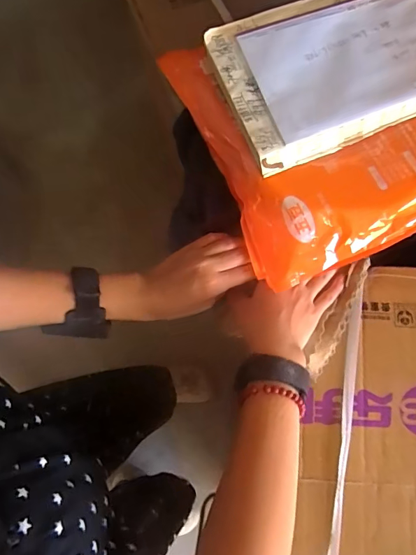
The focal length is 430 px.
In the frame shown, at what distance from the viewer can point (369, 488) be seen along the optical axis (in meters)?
0.420

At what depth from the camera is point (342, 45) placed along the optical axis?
368mm

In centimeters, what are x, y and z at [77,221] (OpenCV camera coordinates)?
(-49.6, -21.6, 170.2)

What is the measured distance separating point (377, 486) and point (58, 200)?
151.5 cm

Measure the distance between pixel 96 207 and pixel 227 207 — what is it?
1361 millimetres

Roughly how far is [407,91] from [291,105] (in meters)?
0.096

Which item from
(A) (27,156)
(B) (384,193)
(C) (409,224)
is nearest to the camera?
(B) (384,193)

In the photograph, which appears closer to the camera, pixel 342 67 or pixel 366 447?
pixel 342 67

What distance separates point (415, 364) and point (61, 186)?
1.527 metres

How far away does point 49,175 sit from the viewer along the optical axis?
1665 millimetres

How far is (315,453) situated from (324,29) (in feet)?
1.314

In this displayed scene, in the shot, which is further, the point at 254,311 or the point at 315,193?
the point at 254,311

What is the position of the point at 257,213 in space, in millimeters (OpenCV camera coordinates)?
(45, -56, 372)

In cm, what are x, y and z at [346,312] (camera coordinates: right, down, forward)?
(14.7, 3.6, 44.1)

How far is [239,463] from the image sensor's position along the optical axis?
11.89 inches

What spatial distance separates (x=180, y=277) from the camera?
43.1 cm

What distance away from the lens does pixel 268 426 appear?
12.44 inches

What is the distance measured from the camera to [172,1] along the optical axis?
22.75 inches

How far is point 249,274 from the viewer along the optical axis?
43.4cm

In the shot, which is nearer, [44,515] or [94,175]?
[44,515]

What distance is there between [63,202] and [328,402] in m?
1.497

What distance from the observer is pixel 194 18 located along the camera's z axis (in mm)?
585

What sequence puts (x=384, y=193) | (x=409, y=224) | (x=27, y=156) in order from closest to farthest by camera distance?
(x=384, y=193) → (x=409, y=224) → (x=27, y=156)
